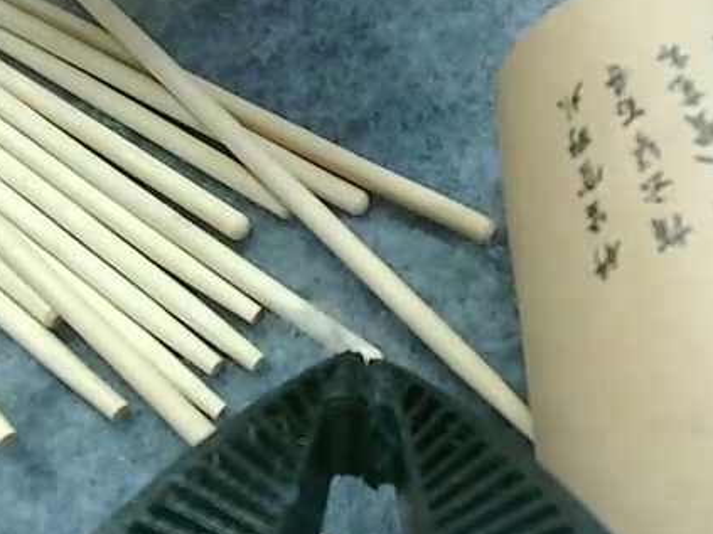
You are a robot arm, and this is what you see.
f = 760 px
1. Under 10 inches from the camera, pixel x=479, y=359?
Yes
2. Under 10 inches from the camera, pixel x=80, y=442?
Yes
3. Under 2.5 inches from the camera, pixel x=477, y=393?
No
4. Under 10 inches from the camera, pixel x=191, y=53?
Yes
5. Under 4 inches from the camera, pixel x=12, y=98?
No
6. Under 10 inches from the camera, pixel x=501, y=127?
Yes
